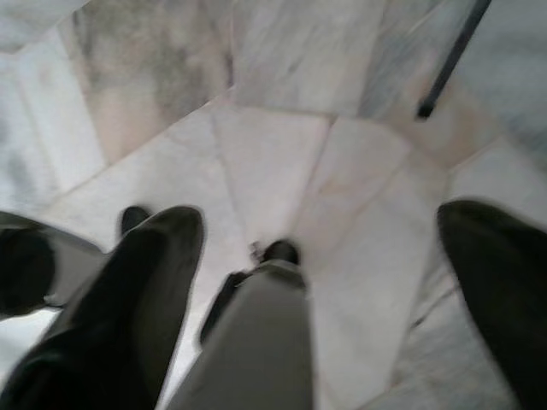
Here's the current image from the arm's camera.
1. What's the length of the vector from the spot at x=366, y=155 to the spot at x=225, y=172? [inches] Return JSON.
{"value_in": 10.3}
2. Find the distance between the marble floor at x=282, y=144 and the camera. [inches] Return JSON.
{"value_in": 25.1}
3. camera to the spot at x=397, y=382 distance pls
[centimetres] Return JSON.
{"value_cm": 65.0}
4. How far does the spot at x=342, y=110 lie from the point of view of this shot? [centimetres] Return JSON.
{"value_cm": 62.8}
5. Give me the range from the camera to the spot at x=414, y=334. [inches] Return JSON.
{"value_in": 25.2}
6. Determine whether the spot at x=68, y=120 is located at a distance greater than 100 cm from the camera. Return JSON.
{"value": false}
